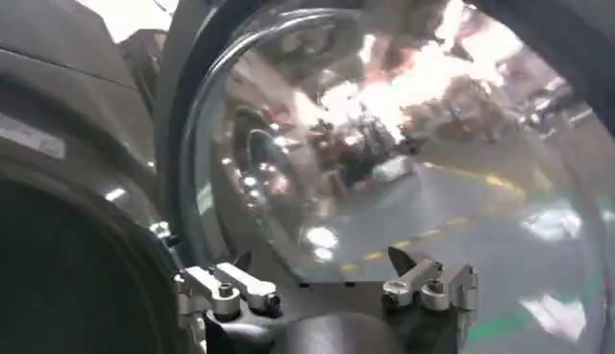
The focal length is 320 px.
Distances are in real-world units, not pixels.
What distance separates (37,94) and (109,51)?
0.658 feet

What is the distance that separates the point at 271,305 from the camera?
14.5 centimetres

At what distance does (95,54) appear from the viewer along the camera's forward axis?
462mm

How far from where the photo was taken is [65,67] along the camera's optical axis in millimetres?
394

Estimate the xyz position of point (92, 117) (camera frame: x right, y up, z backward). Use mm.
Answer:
(-267, 75, -396)

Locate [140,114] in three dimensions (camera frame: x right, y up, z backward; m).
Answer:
(-0.258, 0.098, -0.494)

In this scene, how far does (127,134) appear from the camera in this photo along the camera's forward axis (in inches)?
17.31

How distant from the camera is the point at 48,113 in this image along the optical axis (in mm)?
339

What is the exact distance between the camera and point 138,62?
637mm

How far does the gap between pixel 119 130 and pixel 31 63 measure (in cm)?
11.4

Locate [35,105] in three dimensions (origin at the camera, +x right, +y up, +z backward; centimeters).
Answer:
(-28.1, 7.5, -32.7)

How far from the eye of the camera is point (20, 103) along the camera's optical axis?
313mm

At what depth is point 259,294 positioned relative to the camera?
0.145 metres

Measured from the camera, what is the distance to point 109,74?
1.549ft
